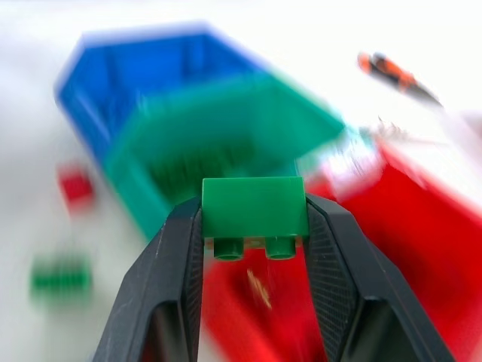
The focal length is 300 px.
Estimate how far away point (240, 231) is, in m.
0.089
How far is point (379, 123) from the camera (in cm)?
38.5
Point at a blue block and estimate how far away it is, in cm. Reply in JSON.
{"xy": [116, 69], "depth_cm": 29.8}
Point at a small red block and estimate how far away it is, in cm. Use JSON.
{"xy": [74, 181], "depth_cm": 23.8}
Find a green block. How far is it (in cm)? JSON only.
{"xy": [243, 207], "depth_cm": 9.0}
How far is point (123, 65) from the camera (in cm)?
30.1
